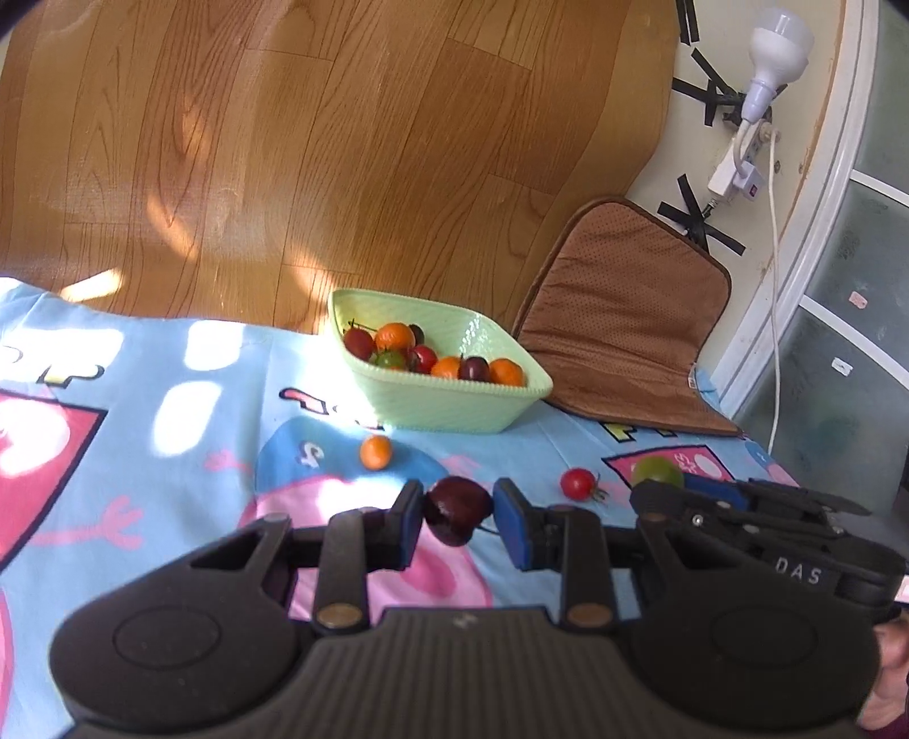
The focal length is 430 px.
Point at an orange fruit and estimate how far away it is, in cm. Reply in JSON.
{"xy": [376, 447], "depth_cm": 25.7}
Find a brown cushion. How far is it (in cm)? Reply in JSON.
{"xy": [620, 311], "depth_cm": 54.4}
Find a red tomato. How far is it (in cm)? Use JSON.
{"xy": [579, 483], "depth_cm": 29.6}
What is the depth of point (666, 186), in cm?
47.4
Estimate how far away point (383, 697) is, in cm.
4.1
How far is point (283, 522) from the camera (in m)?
0.091
